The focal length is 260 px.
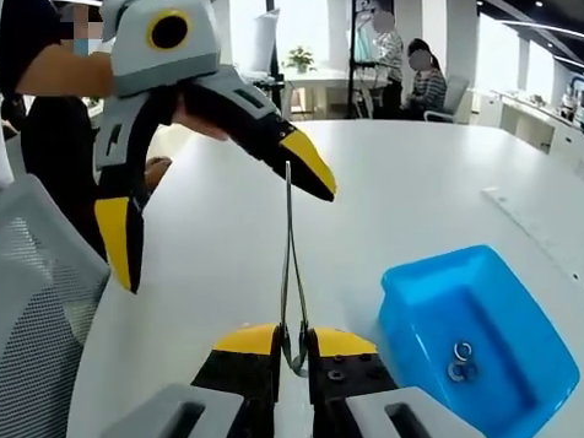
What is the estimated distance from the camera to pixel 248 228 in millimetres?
313

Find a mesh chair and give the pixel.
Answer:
(3,314)

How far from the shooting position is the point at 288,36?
329.0 cm

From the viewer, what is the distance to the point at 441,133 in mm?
640

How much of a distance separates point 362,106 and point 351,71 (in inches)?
20.82

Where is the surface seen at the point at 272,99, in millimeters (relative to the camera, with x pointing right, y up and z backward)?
(-74, 451, -910)

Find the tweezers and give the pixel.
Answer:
(291, 255)

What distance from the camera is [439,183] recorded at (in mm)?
390

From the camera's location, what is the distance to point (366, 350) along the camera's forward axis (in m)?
0.084

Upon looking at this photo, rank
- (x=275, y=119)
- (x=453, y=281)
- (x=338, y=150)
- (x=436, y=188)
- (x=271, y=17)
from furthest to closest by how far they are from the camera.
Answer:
(x=271, y=17) > (x=338, y=150) > (x=436, y=188) > (x=453, y=281) > (x=275, y=119)

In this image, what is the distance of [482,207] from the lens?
1.073 feet

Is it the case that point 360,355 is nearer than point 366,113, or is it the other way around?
point 360,355

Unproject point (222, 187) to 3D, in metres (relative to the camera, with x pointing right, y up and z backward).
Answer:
(-0.111, 0.051, -0.404)

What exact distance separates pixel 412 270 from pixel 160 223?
31.1 cm

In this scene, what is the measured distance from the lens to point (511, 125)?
198.7 cm

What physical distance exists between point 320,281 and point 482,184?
37.9 cm

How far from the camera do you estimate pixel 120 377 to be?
0.492ft

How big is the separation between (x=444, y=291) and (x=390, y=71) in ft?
7.803

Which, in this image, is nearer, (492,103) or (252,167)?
(252,167)
